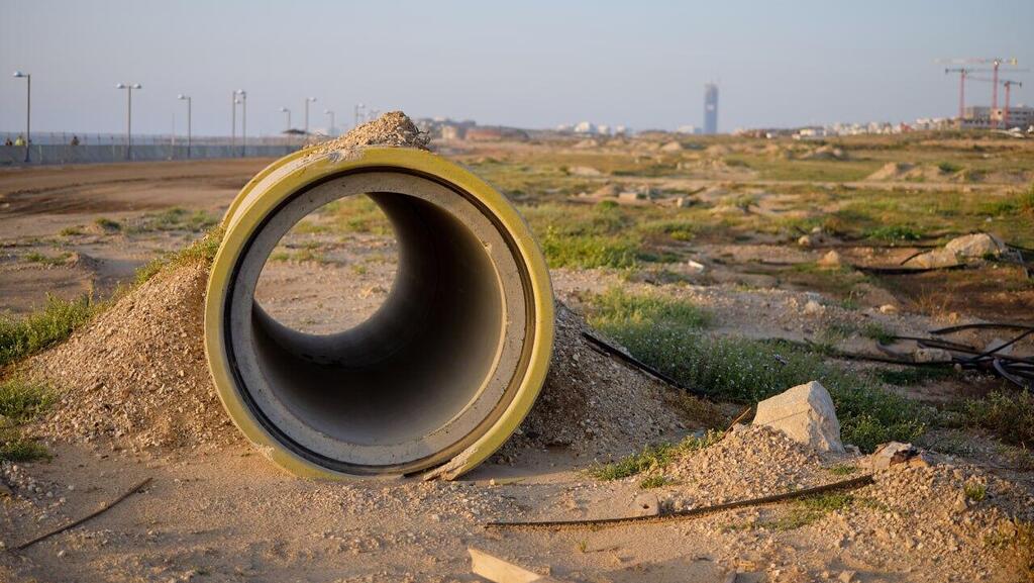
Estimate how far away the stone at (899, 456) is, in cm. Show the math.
Edges: (868, 467), (923, 449)
True size ≈ 34.6 cm
Apparent size = √((923 - 868)² + (467 - 449)²) = 58 px
Focal length ≈ 1060 px
Depth = focal length × true size / apparent size = 1060 × 34.6 / 58 = 632.3 cm
